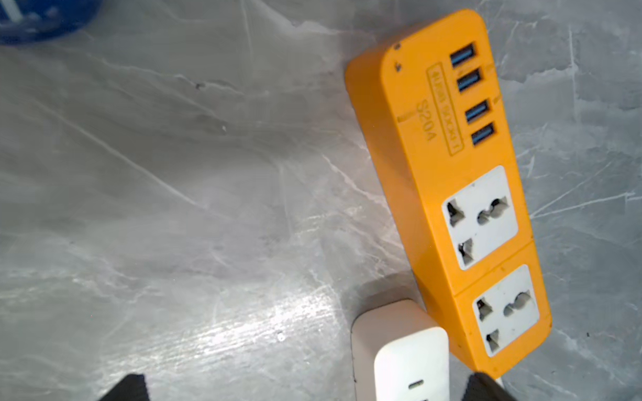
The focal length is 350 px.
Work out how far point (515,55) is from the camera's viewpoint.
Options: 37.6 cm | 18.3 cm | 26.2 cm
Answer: 18.3 cm
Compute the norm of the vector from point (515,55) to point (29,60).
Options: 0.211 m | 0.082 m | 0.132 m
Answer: 0.211 m
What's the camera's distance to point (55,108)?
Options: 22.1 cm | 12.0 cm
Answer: 12.0 cm
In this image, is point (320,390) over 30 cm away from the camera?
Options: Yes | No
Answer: No
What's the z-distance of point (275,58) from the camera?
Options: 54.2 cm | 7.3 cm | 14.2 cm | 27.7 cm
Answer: 14.2 cm
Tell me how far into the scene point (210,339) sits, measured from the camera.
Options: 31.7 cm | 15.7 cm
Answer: 15.7 cm
